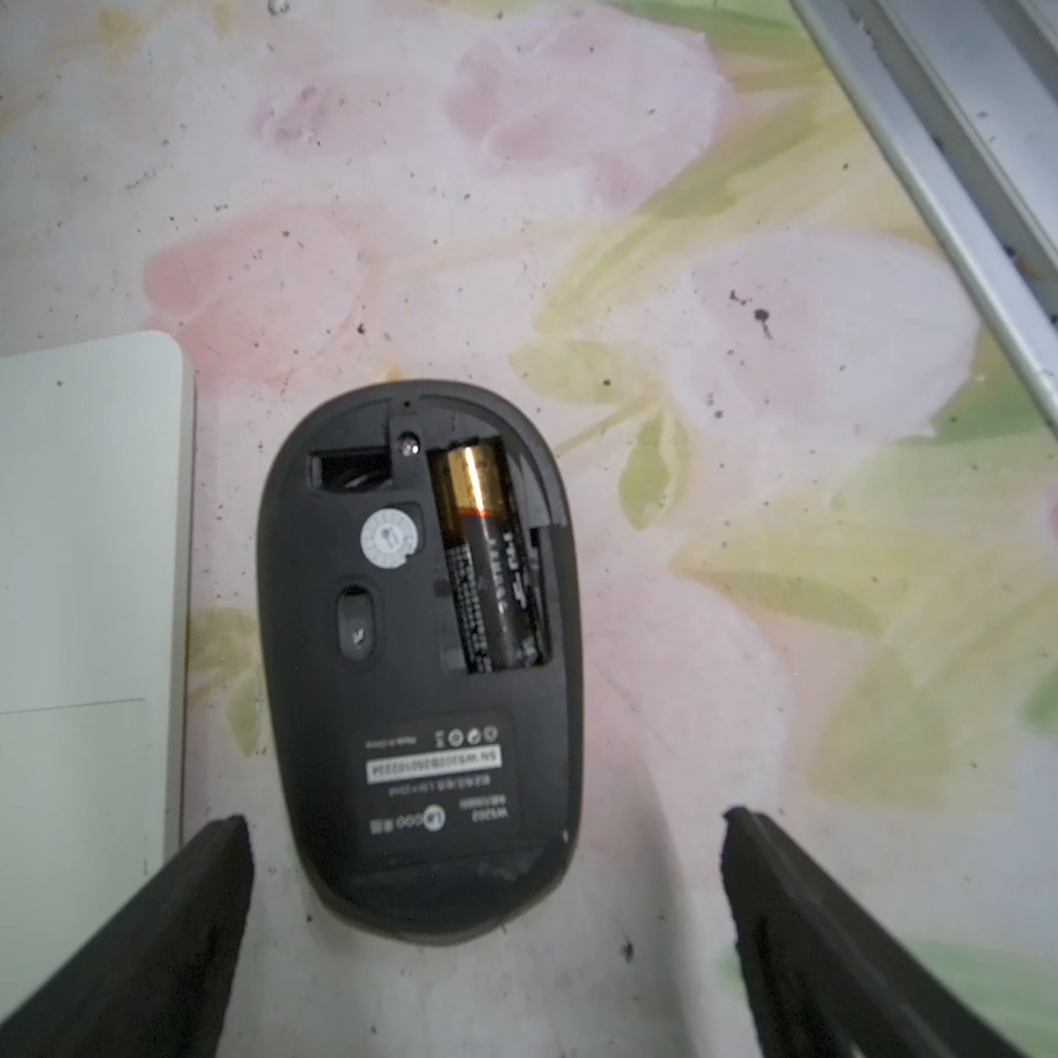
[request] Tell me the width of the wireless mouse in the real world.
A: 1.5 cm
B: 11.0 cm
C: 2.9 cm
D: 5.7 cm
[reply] D
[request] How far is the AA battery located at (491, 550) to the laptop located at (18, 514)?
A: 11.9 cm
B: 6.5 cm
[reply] A
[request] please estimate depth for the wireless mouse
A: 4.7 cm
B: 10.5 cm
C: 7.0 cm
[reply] B
